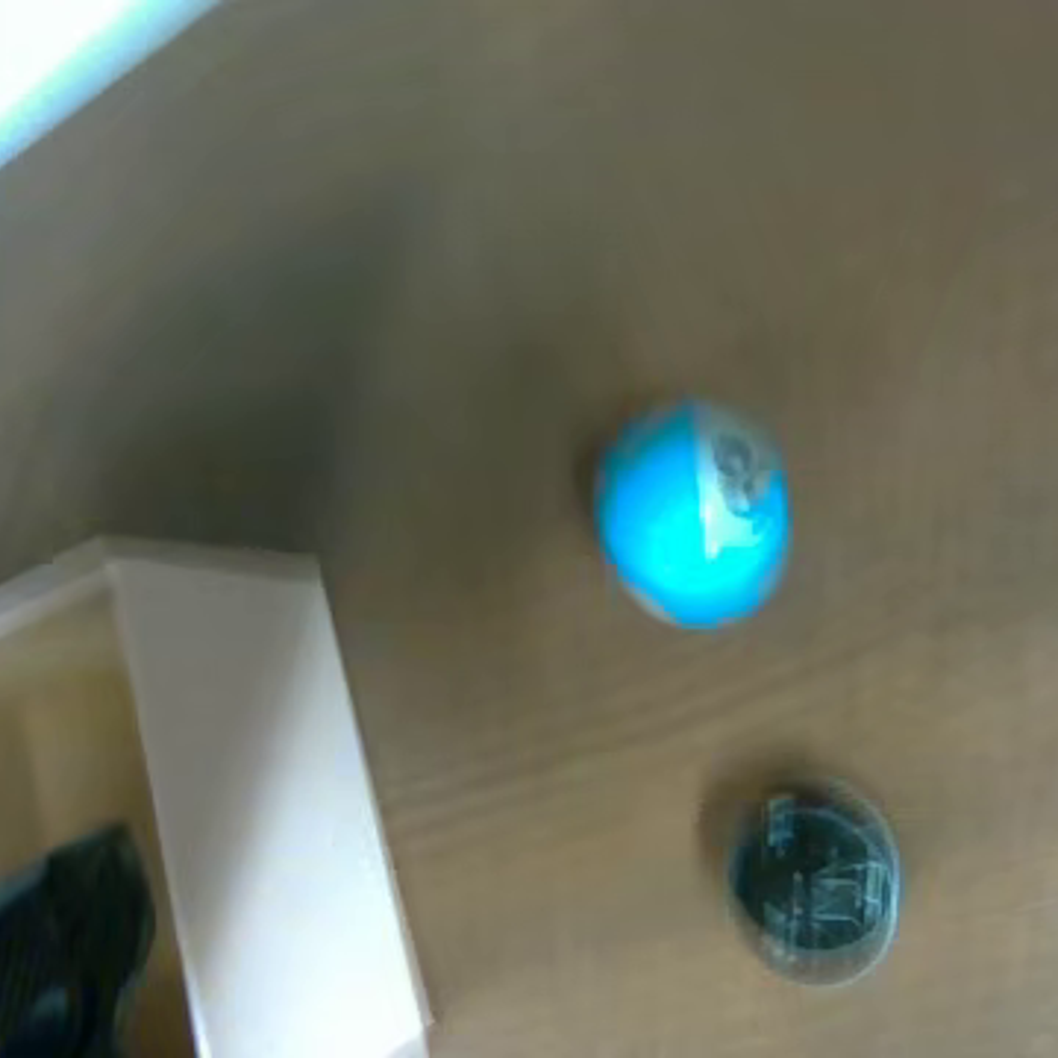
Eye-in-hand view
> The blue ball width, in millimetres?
56
